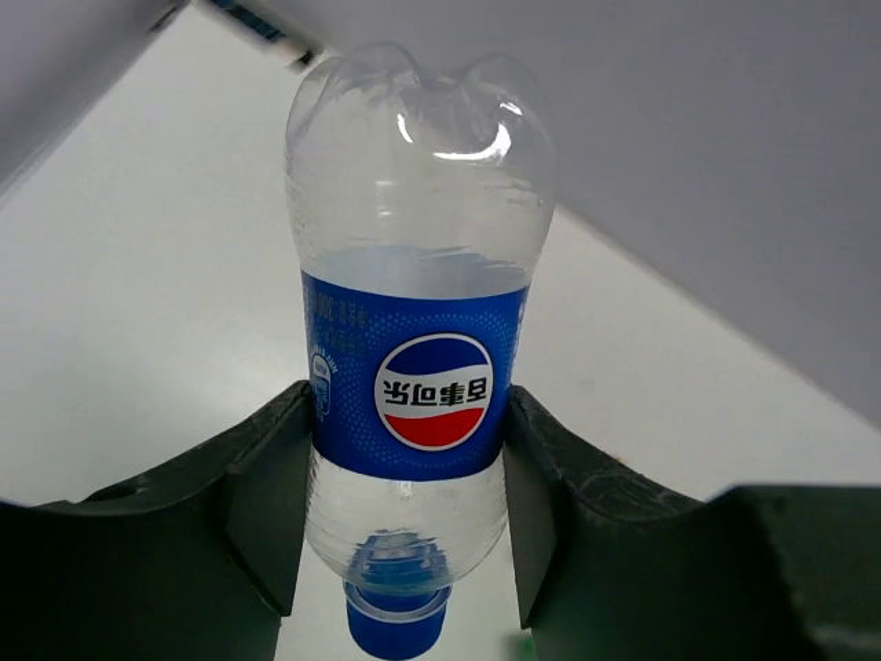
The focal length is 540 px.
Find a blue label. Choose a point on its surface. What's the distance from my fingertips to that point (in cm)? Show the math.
Where the fingertips would meet: at (410, 396), depth ≈ 14.9 cm
Blue label: at (408, 372), depth ≈ 11.1 cm
Forward = object depth − fingertip depth = 11.1 − 14.9 = -3.8 cm
Right of the fingertips ≈ 0.1 cm
Down from the fingertips ≈ -0.9 cm
Straight-line distance = √(forward² + right² + down²) = √((-3.8)² + 0.1² + (-0.9)²) = 3.9 cm
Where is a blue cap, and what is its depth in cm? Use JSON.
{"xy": [395, 627], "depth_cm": 14.0}
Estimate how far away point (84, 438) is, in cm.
37.8
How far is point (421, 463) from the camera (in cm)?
12.0
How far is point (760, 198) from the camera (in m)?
0.485
